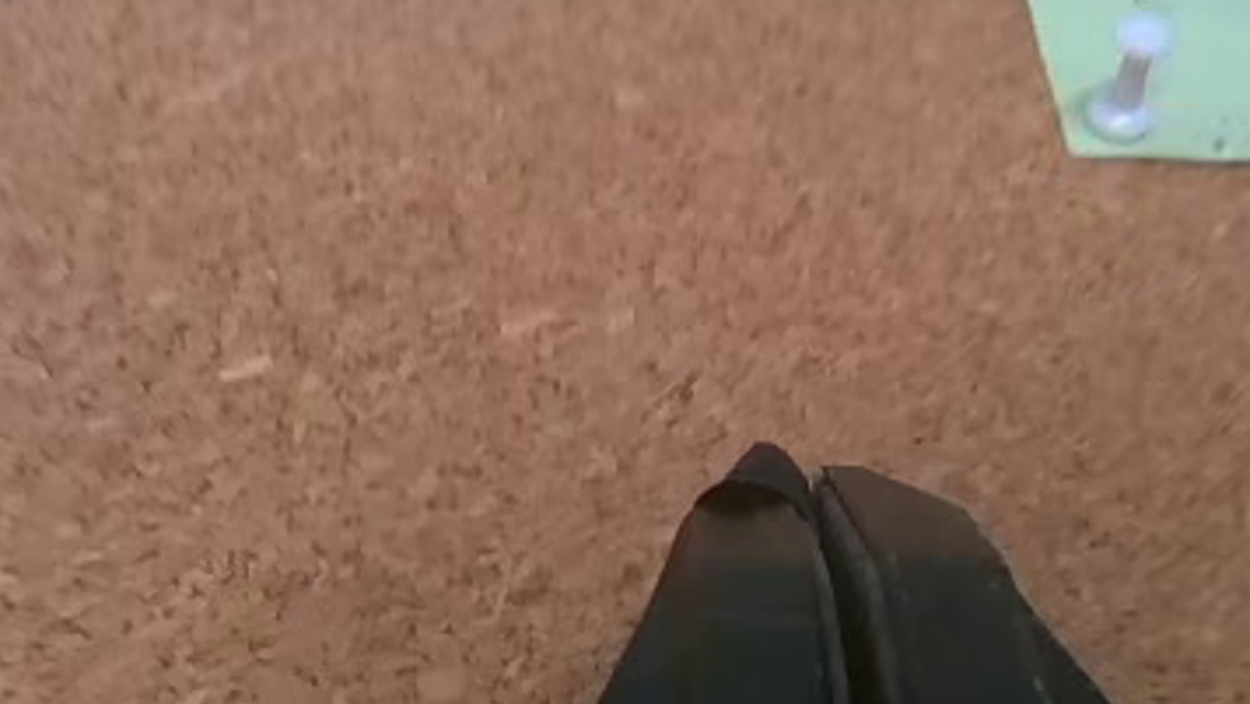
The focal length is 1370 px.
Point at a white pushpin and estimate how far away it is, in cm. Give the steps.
Position in the image: (1122, 110)
Edge pixels: (1115, 137), (1142, 10)
Span in pixels = sqrt((1142 - 1115)^2 + (137 - 10)^2) = 130 px
Actual span: about 1.4 cm
Depth = focal length * actual span / span in pixels = 1370 * 1.4 / 130 = 14.8 cm
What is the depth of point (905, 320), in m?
0.13
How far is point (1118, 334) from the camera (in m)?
0.13
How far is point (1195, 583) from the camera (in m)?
0.11
